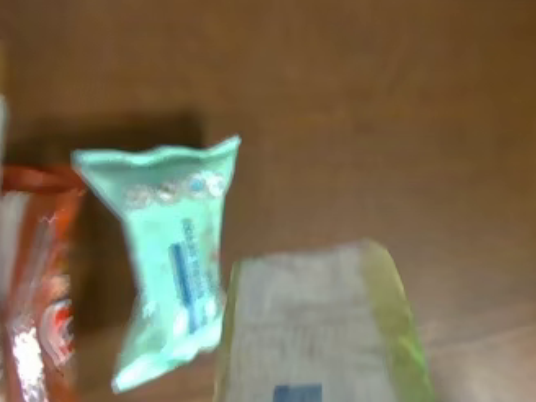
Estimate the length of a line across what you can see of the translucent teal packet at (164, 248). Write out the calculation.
Physical size ≈ 11.8 cm
Opposite edges: (156, 149), (174, 369)
Size in the image = √((174 - 156)² + (369 - 149)²) = 221 px
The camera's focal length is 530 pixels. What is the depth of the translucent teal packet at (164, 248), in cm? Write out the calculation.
Depth = focal length · physical size / size in the image = 530 · 11.8 / 221 = 28.3 cm
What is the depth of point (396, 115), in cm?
37.4
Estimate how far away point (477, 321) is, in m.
0.402
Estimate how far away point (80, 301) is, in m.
0.300
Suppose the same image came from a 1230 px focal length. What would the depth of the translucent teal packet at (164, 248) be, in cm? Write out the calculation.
Depth = focal length · physical size / size in the image = 1230 · 11.8 / 221 = 65.7 cm
